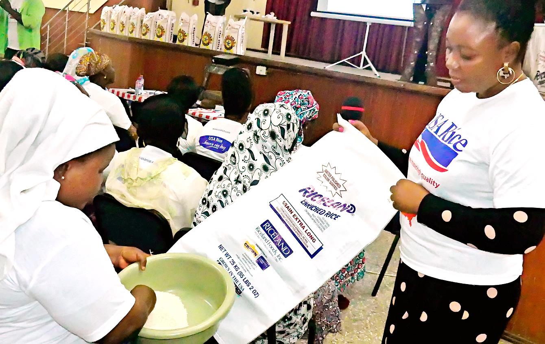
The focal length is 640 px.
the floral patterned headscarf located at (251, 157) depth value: 3.1 metres.
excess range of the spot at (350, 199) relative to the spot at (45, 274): 0.4 metres.
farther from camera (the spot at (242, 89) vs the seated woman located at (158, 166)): The spot at (242, 89).
